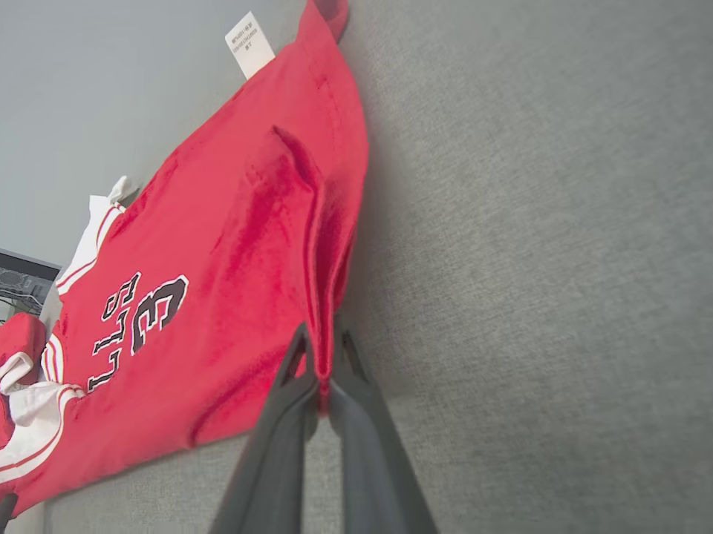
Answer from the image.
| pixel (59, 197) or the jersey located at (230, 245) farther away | pixel (59, 197) |
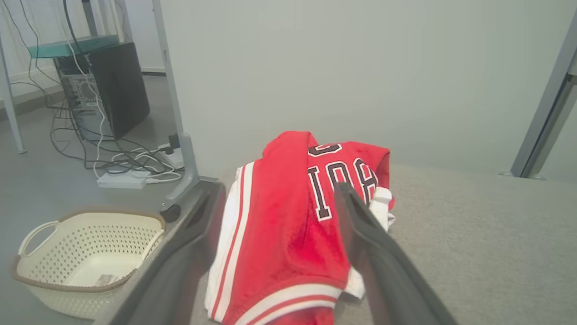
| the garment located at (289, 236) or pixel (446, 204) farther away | pixel (446, 204) |
